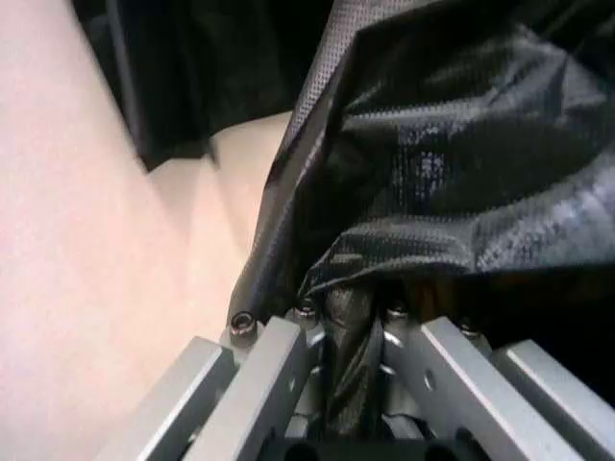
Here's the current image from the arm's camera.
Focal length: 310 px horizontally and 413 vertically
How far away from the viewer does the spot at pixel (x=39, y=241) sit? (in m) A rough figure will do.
0.29 m
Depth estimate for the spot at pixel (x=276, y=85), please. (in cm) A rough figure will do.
36 cm
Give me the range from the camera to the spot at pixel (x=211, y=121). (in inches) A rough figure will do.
13 in
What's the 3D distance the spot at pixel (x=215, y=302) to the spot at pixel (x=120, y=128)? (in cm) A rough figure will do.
18 cm
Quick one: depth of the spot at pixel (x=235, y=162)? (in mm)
369 mm
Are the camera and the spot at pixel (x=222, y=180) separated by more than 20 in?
no
